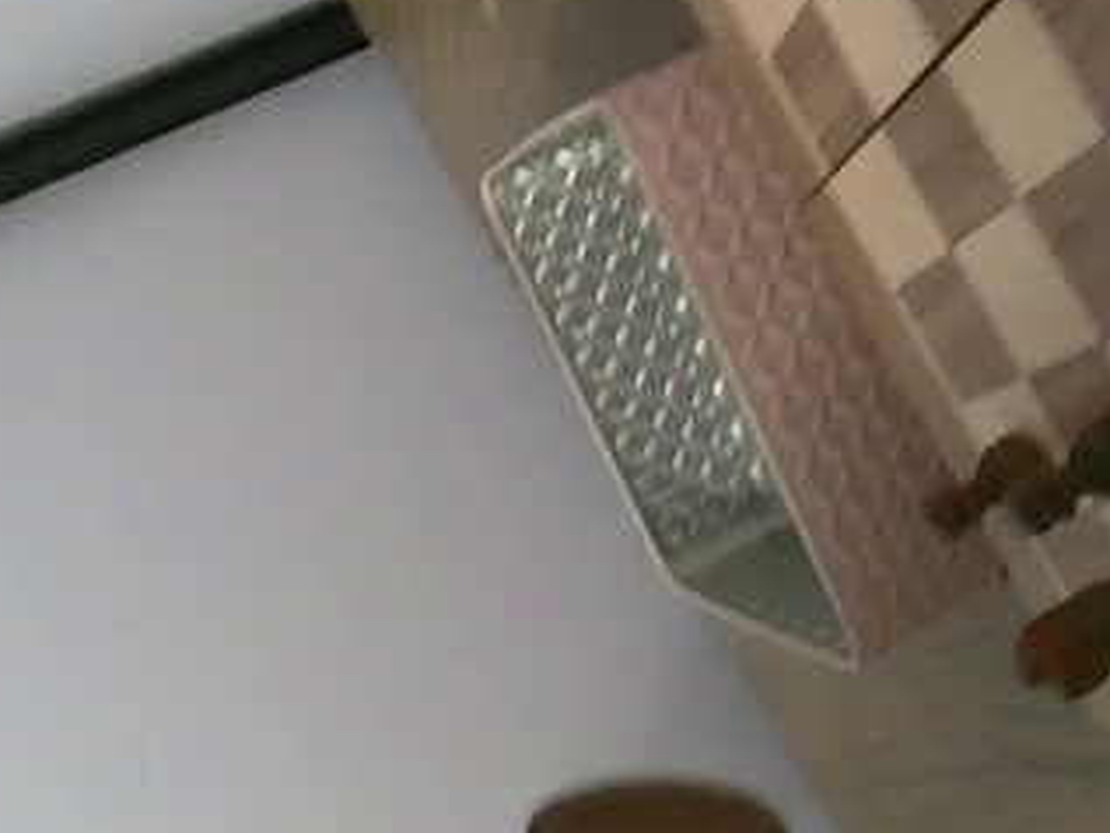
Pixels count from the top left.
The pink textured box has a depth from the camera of 36.6 centimeters.
